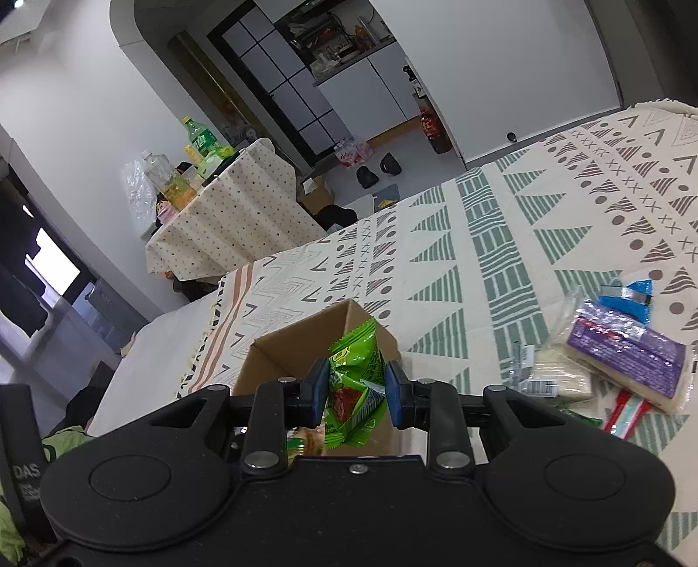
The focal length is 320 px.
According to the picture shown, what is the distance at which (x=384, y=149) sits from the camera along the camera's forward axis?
236.5cm

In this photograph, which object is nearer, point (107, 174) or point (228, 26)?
point (107, 174)

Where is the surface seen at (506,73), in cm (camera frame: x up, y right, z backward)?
(90.4, 62.7, -106.0)

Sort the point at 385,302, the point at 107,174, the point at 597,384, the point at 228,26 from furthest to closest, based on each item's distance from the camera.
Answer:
the point at 228,26
the point at 107,174
the point at 385,302
the point at 597,384

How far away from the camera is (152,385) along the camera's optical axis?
714mm

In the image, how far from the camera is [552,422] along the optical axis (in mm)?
66

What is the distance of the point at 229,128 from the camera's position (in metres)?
2.680

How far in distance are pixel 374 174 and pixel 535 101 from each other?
3.887 feet

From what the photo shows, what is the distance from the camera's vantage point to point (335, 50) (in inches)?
87.79

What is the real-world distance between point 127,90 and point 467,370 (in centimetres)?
199.0

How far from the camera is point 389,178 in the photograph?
6.304ft

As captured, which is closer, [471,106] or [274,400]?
[274,400]

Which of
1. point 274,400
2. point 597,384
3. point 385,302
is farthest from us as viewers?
point 385,302

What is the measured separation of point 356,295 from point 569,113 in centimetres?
139.9

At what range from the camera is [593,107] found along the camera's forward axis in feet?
3.407

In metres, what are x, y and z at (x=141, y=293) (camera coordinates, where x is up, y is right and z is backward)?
(-0.038, -1.156, -1.456)

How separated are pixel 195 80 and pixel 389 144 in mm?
2114

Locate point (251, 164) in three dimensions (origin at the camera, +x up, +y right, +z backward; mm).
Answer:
(363, -317, -880)

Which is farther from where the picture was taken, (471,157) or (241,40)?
(241,40)

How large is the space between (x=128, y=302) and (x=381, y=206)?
1.545m

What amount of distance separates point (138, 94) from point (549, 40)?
6.621 ft

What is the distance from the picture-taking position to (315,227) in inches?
39.97

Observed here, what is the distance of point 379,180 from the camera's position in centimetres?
198.2
